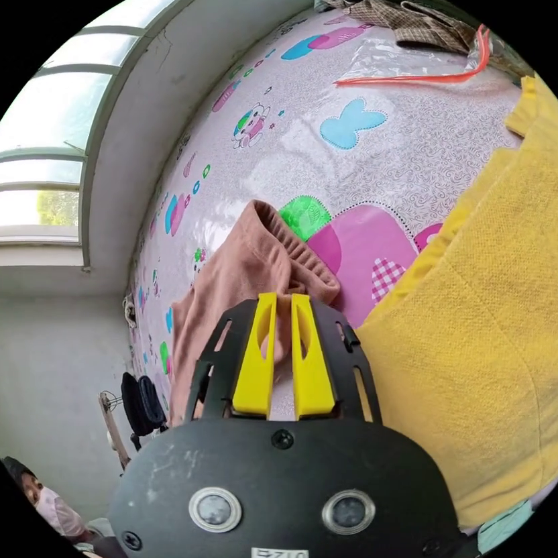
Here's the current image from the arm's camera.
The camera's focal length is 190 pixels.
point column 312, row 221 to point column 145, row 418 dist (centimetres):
111
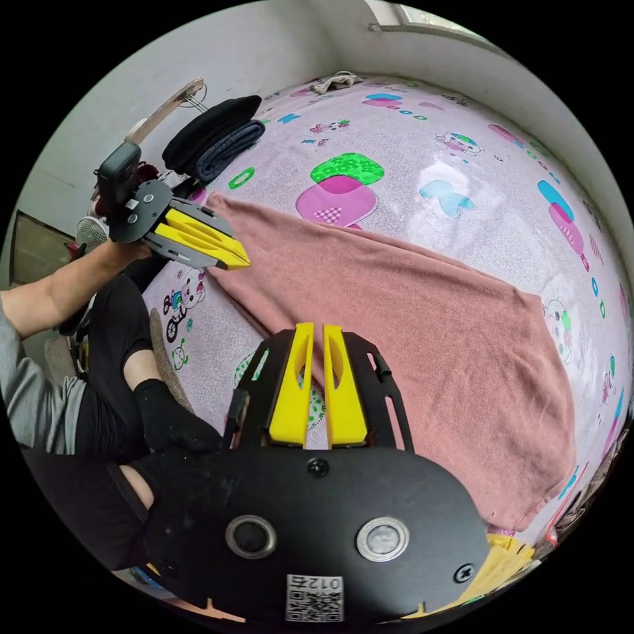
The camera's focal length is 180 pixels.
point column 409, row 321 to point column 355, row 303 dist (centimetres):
7
